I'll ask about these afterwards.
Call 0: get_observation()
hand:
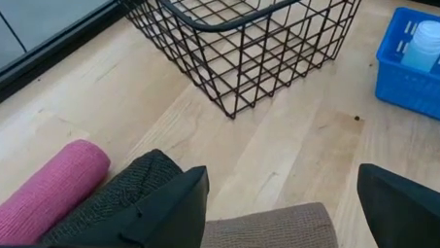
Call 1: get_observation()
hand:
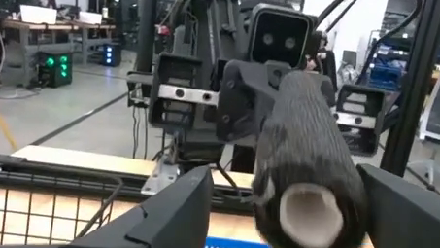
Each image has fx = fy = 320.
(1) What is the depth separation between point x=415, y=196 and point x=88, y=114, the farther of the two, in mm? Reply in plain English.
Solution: That's about 3555 millimetres.
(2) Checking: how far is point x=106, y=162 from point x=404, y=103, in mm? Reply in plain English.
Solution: Just about 603 millimetres.
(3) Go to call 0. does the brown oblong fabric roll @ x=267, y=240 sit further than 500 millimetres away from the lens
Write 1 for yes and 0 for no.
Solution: 0
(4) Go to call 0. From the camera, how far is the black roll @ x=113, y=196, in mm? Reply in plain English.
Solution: Looks like 236 millimetres.
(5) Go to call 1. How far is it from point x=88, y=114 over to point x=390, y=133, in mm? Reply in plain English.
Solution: They're about 3553 millimetres apart.
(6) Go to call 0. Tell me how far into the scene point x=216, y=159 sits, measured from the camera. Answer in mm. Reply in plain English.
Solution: Depth: 288 millimetres.
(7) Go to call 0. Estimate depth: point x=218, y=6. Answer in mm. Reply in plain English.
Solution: Somewhere near 462 millimetres.
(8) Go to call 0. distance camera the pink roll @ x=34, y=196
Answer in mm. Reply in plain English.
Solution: 233 millimetres or so.
